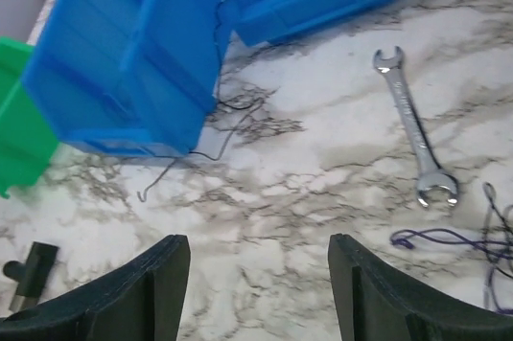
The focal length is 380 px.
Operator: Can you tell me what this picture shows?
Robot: A gripper's two dark fingers reach over a marble-patterned surface with a metal wrench, some dark cords, and blue and green plastic containers on it.
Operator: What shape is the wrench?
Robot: It is long and straight, with an open jaw at one end and a ring at the other.
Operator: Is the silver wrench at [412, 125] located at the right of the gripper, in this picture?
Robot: yes
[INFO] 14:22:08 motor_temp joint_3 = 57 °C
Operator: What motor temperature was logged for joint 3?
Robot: 57 °C
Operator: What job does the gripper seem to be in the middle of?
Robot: Possibly sorting items into bins
